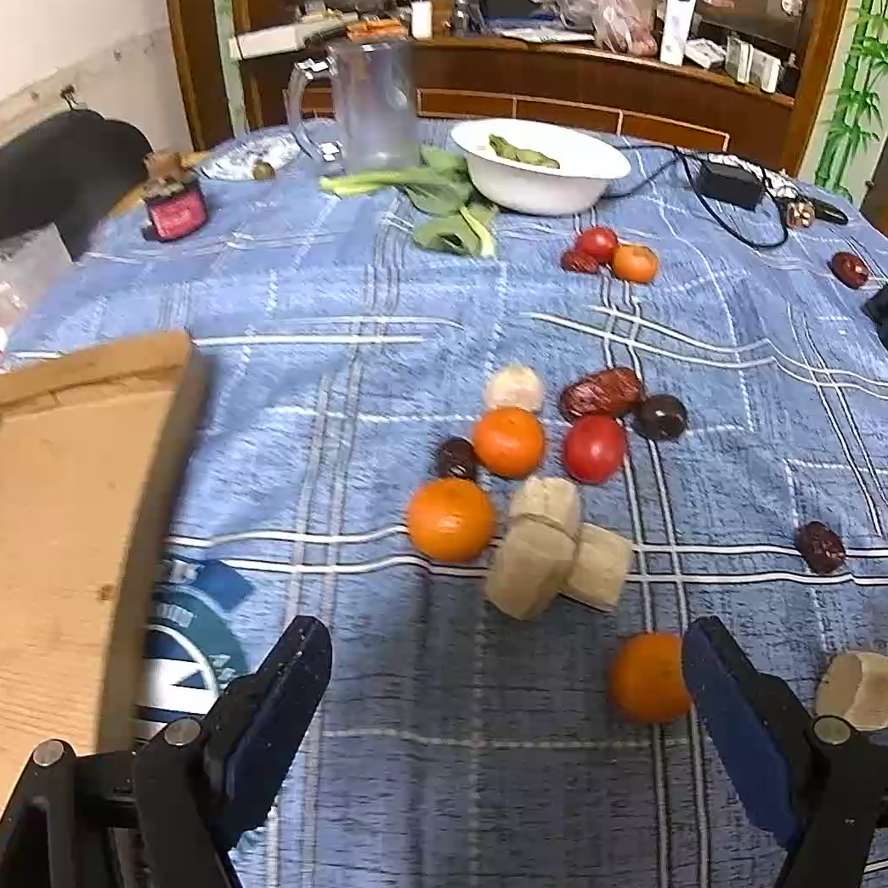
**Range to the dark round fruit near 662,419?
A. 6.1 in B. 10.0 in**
B. 10.0 in

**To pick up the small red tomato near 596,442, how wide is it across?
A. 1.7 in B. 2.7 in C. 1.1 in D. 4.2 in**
C. 1.1 in

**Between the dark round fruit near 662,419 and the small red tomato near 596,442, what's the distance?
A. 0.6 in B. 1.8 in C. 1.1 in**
B. 1.8 in

